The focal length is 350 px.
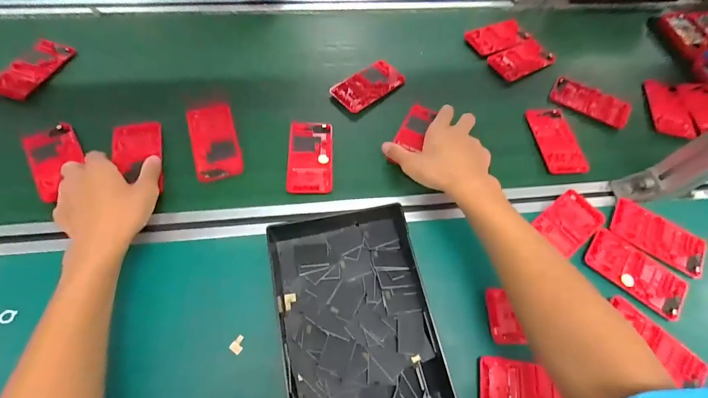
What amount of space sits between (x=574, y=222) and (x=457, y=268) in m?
0.18

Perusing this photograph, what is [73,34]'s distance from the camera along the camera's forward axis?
616 millimetres

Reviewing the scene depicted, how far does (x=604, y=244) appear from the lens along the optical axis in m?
0.46

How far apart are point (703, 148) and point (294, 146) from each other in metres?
0.52

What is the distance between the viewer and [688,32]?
649 millimetres

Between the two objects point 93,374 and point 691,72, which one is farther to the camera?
point 691,72

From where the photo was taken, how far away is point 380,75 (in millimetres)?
577

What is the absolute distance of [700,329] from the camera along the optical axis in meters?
0.71

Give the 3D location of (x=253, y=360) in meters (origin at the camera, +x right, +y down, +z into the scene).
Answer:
(-0.135, 0.217, 0.464)

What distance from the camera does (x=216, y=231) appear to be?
1.492 ft

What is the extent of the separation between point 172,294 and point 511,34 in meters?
0.70

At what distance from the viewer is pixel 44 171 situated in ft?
1.54

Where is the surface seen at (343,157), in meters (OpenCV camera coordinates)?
(-0.025, -0.096, 0.804)

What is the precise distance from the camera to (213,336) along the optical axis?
1.453ft

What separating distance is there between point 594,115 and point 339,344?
53.9 cm

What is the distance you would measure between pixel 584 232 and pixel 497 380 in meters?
0.23

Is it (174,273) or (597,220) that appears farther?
(597,220)

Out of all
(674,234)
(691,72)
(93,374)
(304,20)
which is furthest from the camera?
(304,20)

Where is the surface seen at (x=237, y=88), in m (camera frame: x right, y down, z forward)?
(-0.175, -0.167, 0.520)

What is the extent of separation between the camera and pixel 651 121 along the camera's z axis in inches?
22.23

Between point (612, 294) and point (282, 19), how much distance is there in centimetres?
80.8

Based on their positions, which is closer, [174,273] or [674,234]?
[174,273]

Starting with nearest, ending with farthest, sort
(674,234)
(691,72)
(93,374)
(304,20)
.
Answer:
(93,374)
(674,234)
(691,72)
(304,20)
